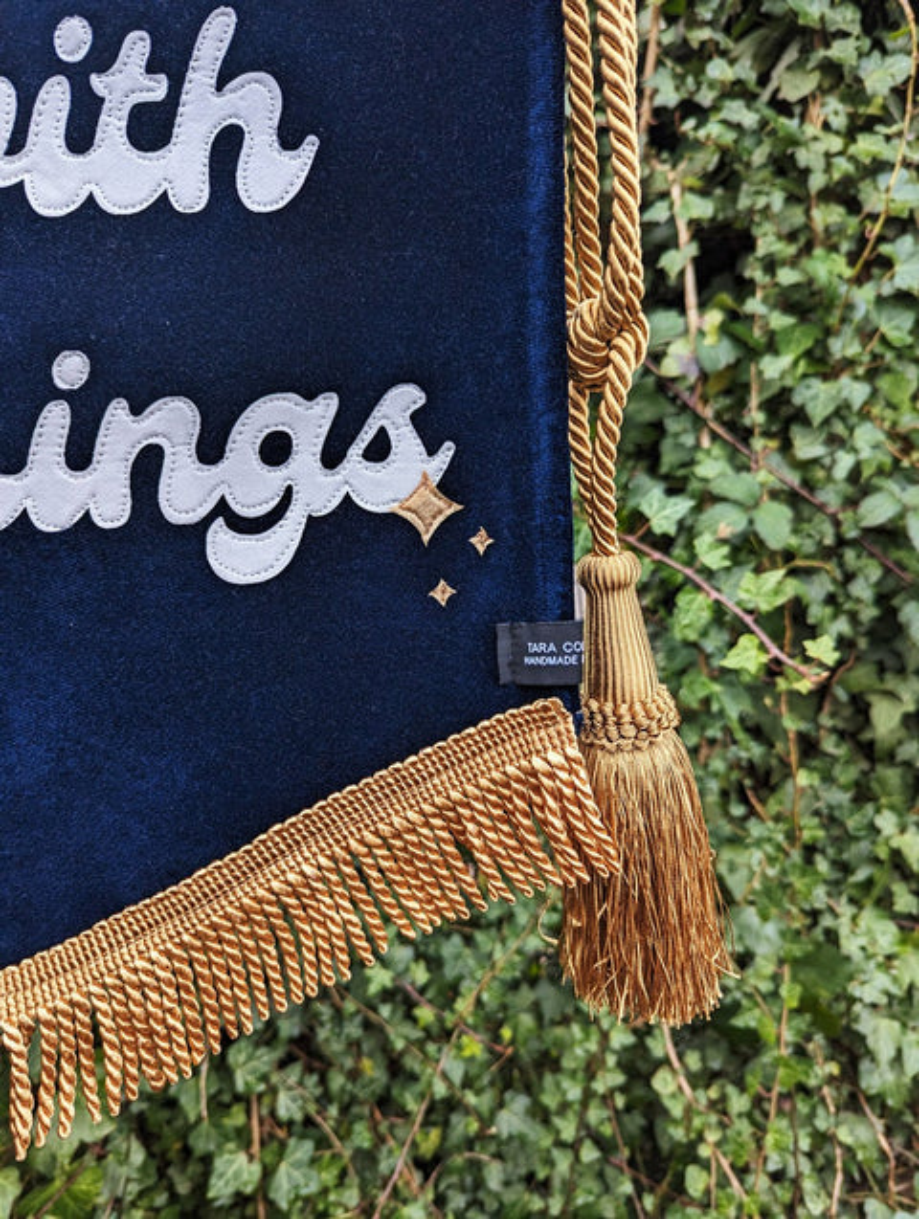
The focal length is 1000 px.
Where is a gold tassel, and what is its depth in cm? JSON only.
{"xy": [646, 821], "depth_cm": 34.3}
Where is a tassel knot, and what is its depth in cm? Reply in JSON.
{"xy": [628, 722], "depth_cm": 34.3}
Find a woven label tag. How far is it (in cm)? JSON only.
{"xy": [540, 653], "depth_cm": 33.5}
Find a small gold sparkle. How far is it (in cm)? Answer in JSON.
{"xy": [427, 508], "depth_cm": 33.3}
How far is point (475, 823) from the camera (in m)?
0.338
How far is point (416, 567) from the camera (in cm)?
33.6
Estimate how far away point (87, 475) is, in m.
0.330
